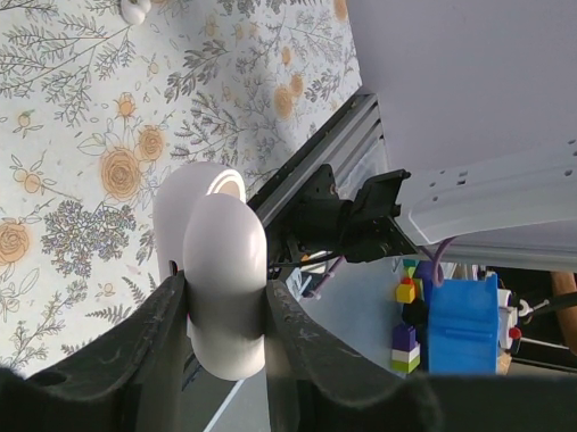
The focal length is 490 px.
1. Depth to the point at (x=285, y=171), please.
595 millimeters
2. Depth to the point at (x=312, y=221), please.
574 millimeters
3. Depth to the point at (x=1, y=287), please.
296 millimeters
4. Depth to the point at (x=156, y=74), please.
410 millimeters
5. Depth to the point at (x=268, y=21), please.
554 millimeters
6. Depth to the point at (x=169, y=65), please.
422 millimeters
